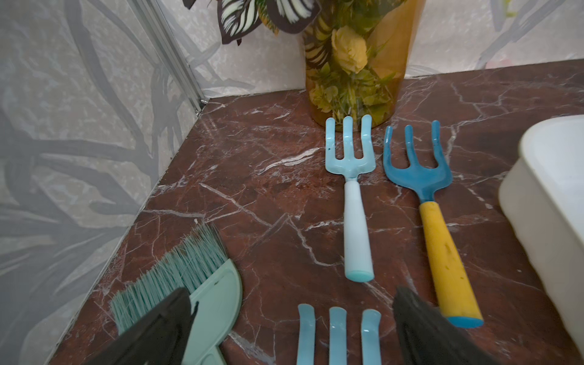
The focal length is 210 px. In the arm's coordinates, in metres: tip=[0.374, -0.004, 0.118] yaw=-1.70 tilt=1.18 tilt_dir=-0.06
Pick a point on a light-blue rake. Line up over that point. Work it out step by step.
Light-blue rake: at (338, 335)
Spot straight below the gripper: (314, 329)
Error right in the picture: about 0.020 m
Error up in the picture: about -0.004 m
Picture right, in the arm's axes = (cos(yaw), sin(yaw)) = (cos(-1.70), sin(-1.70)) = (-0.129, -0.992)
Picture up, in the arm's axes = (-sin(yaw), cos(yaw)) = (0.992, -0.129)
Move = error right * picture right + error up * picture up = 0.020 * (-0.129, -0.992) + (-0.004) * (0.992, -0.129) = (-0.007, -0.019) m
New position = tip + move = (0.374, -0.004) + (-0.007, -0.019) = (0.367, -0.023) m
Length of the move = sqrt((-0.007)^2 + (-0.019)^2) = 0.02025 m
Lined up already (within 0.02 m)? 0.02025 >= 0.02, so no
